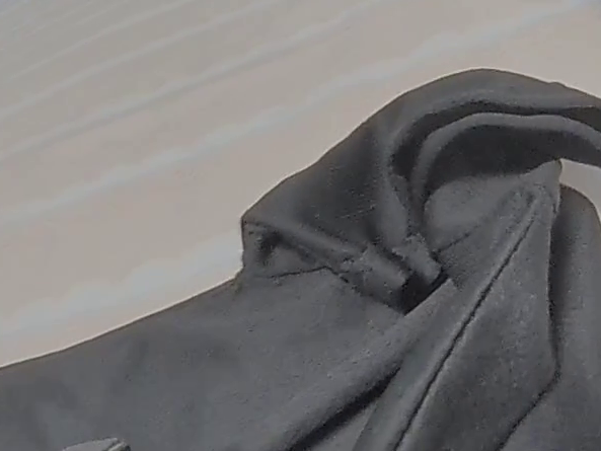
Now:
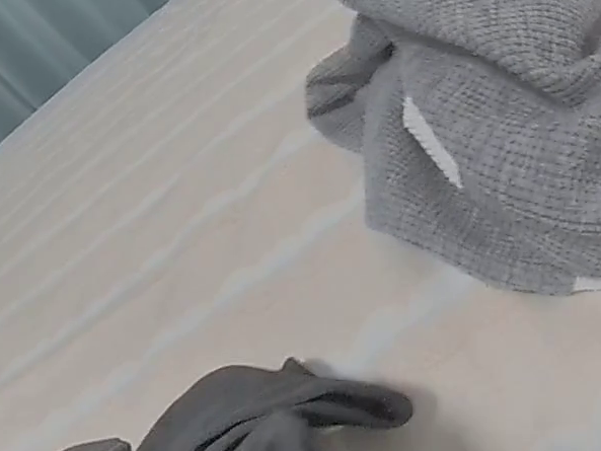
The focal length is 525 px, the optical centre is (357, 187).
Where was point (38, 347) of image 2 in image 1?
[138, 96]
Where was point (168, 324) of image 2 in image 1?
[347, 72]
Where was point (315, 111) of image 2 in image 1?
out of view
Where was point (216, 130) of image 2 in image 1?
out of view
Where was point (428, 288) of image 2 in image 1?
out of view
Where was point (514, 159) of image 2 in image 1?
out of view
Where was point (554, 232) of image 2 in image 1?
out of view
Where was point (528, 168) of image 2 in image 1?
out of view
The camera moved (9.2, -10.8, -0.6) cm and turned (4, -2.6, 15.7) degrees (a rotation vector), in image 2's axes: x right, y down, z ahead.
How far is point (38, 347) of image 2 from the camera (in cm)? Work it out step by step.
Match in image 1: (138, 96)
Lens distortion: too large to triangulate
Depth ≈ 32.1 cm
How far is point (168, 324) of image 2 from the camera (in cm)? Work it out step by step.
Match in image 1: (347, 72)
Lens distortion: too large to triangulate
Depth ≈ 26.0 cm
